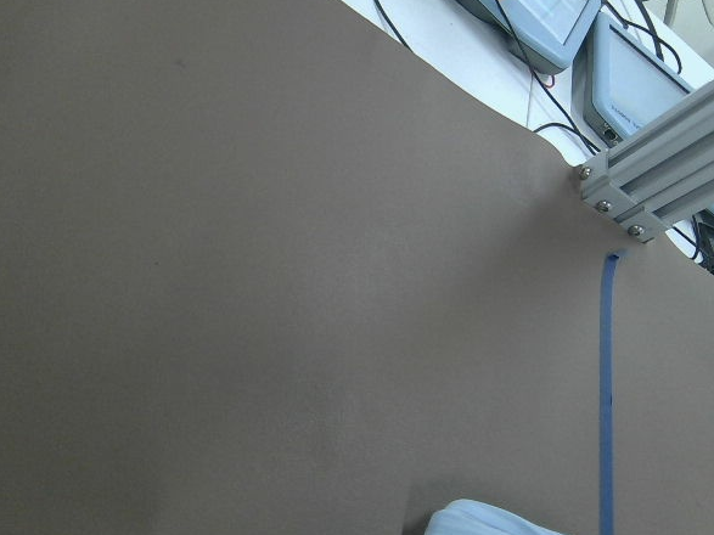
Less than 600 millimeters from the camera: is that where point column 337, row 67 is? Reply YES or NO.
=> YES
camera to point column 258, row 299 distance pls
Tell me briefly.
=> 231 millimeters.
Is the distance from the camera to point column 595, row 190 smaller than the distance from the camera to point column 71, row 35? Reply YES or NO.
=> NO
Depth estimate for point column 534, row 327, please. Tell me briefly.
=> It's roughly 309 millimeters from the lens.
